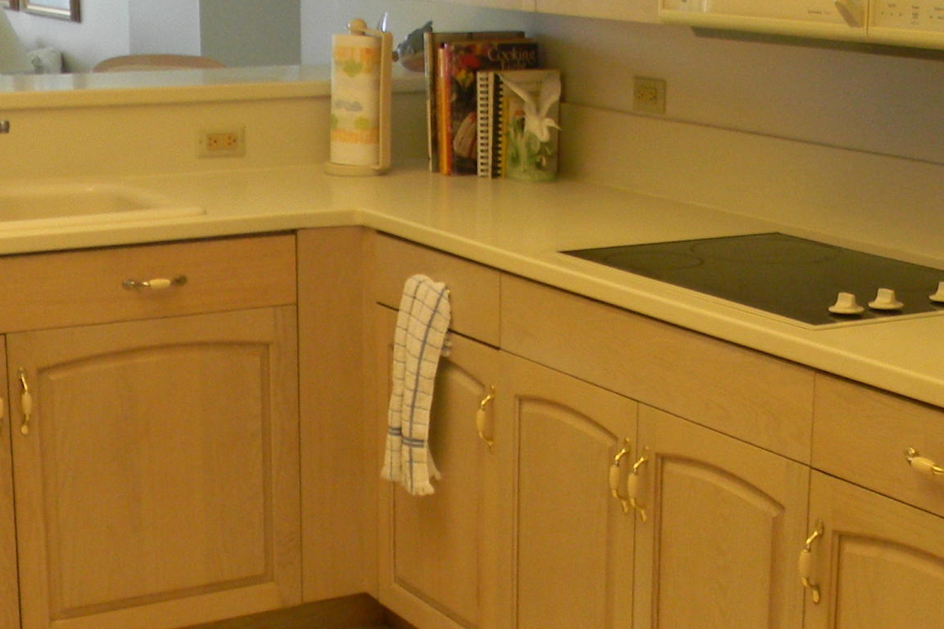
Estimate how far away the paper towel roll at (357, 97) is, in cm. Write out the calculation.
Edge pixels: (362, 19), (359, 175)
Real size: about 34.7 cm
Size in pixels = sqrt((362 - 359)^2 + (175 - 19)^2) = 156 px
Focal length: about 1970 px
Distance = focal length * real size / size in pixels = 1970 * 34.7 / 156 = 438.2 cm
